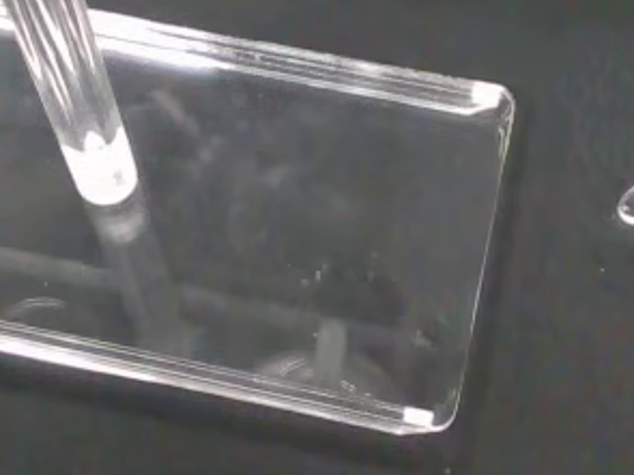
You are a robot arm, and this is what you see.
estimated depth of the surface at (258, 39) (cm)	35.8
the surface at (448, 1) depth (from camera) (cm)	36.4
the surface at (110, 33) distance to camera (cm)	35.8
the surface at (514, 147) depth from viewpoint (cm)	34.5
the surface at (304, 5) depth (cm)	36.3
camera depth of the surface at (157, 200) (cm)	33.8
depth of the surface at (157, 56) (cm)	35.5
